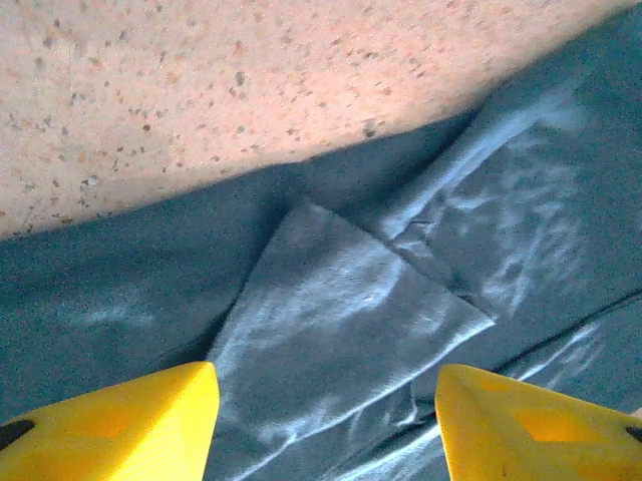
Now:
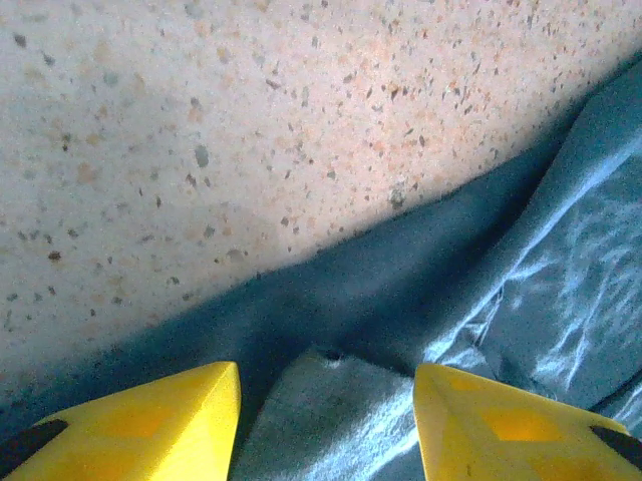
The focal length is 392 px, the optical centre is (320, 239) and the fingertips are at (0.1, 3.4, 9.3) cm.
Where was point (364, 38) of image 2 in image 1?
[347, 17]
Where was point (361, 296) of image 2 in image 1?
[340, 187]
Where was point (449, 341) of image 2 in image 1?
[401, 226]
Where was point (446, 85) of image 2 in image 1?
[405, 55]
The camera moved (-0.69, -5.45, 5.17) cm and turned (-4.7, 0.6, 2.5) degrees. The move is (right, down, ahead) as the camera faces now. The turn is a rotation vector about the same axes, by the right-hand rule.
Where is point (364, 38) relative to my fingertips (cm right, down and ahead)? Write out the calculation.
Match in image 1: (347, 17)
Lens distortion: small
Corrected for the turn = (347, 17) rotated by (4.7, -0.6, -2.5) degrees = (333, -28)
Shift in y = -28 - 38 = -66 px
Pixels from centre = -28 - 239 = -267 px
Depth = (focal length * move down - pixels from centre * move ahead) / shift = (392 * (-5.45) - (-267) * 5.17) / (-66) = (-2136.4 - (-1380.39)) / (-66) = -756.01 / (-66) = 11.5 cm
Right of the camera = (x - centre x) * depth / focal length = (364 - 320) * 11.5 / 392 = 1.3 cm
Down from the camera = (y - centre y) * depth / focal length = (38 - 239) * 11.5 / 392 = -5.9 cm
From the fingertips = (right, down, depth) - fingertips = (1.3, -5.9, 11.5) - (0.1, 3.4, 9.3) = (1.2, -9.3, 2.2) cm
If I closed now, would that point be between the fingertips? no
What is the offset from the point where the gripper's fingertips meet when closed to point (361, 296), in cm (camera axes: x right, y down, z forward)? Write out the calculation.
Match in image 1: (340, 187)
Lens distortion: small
Corrected for the turn = (340, 187) rotated by (4.7, -0.6, -2.5) degrees = (333, 153)
Shift in y = 153 - 296 = -143 px
Pixels from centre = 153 - 239 = -86 px
Depth = (focal length * move down - pixels from centre * move ahead) / shift = (392 * (-5.45) - (-86) * 5.17) / (-143) = (-2136.4 - (-444.62)) / (-143) = -1691.78 / (-143) = 11.8 cm
Right of the camera = (x - centre x) * depth / focal length = (361 - 320) * 11.8 / 392 = 1.2 cm
Down from the camera = (y - centre y) * depth / focal length = (296 - 239) * 11.8 / 392 = 1.7 cm
From the fingertips = (right, down, depth) - fingertips = (1.2, 1.7, 11.8) - (0.1, 3.4, 9.3) = (1.1, -1.7, 2.5) cm
If I closed now, would that point be between the fingertips? no
